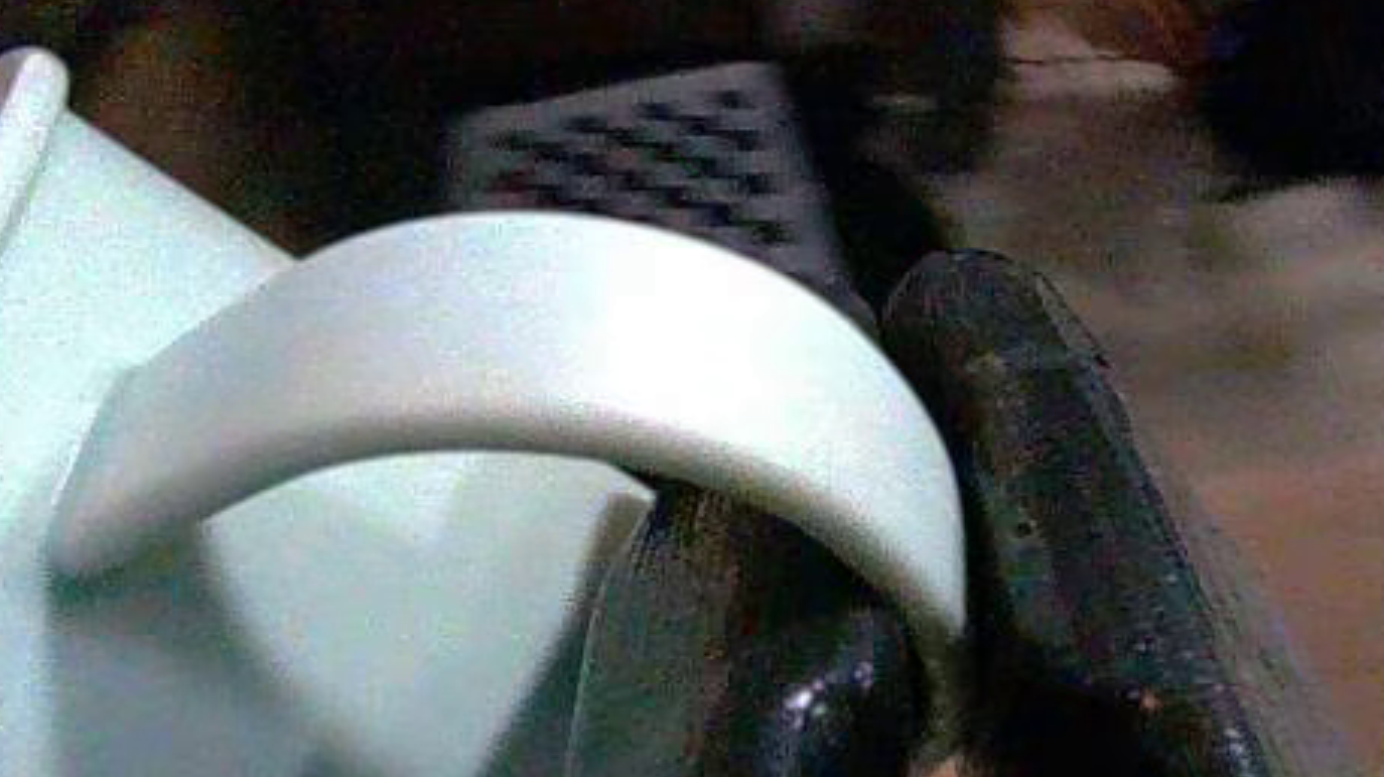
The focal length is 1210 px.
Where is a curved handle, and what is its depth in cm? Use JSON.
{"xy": [630, 346], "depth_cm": 6.1}
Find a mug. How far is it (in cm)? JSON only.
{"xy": [158, 684], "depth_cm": 7.7}
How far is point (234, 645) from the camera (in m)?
0.081
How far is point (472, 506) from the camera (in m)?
0.100
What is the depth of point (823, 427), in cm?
6.3
